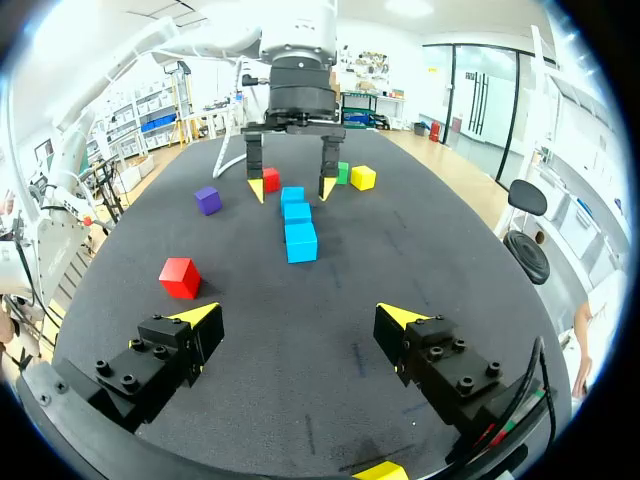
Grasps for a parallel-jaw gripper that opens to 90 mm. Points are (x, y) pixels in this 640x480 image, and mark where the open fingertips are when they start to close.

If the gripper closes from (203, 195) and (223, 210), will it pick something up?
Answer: Yes

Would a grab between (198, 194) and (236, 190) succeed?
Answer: No

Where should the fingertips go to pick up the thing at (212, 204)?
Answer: [[189, 207], [230, 204]]

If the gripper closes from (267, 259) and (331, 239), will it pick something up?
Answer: Yes

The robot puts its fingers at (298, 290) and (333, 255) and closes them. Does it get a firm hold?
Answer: No

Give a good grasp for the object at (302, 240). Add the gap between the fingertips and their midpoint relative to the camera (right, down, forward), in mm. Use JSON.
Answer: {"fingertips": [[277, 251], [324, 245]], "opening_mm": 52, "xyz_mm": [-6, 17, 230]}

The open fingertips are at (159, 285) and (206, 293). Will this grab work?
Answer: Yes

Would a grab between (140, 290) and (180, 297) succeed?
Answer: No

